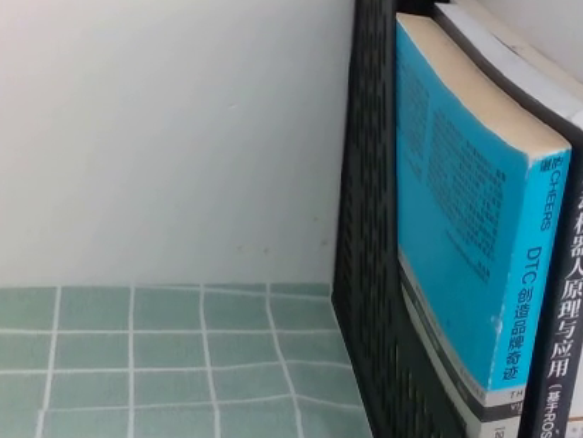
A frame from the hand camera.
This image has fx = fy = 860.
Which lies at the greater depth: pixel (429, 275) or pixel (254, 318)?
Pixel (254, 318) is deeper.
Of the two, pixel (228, 400) and pixel (483, 248), which is closest to the camera?
It's pixel (483, 248).
Estimate how far from the lens pixel (518, 406) is. In cm, please. Roughly is fine.
The depth is 39 cm.
What distance separates pixel (241, 193) from pixel (286, 270), in cm? Roughly is fine.
About 8 cm, straight-line.
Depth reading at pixel (241, 193), in cm? Roughly is fine.
Somewhere near 65 cm.
Let me know the depth of pixel (286, 270). In cm, please. Roughly is fine.
Roughly 70 cm from the viewpoint.
Q: distance between pixel (429, 275) and pixel (254, 318), in cm? Roughly is fine.
Roughly 26 cm.
How far is pixel (518, 406) away from pixel (483, 248), in cm? Roughly is fine.
Roughly 8 cm in a straight line.
